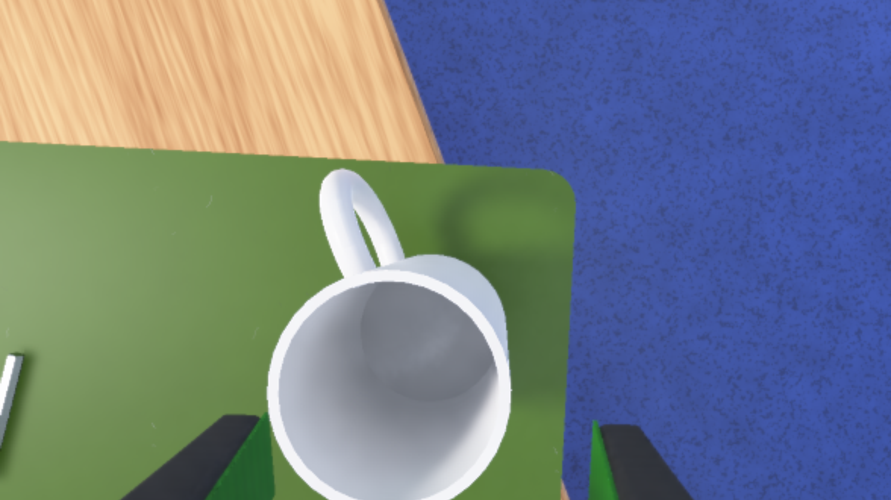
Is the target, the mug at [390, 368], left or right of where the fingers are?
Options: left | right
left
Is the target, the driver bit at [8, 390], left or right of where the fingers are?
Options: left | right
left
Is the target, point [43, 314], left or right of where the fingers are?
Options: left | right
left
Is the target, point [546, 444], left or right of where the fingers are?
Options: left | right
right
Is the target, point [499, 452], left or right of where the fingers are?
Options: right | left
right
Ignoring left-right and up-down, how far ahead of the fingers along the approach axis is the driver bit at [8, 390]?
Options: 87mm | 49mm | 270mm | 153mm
153mm
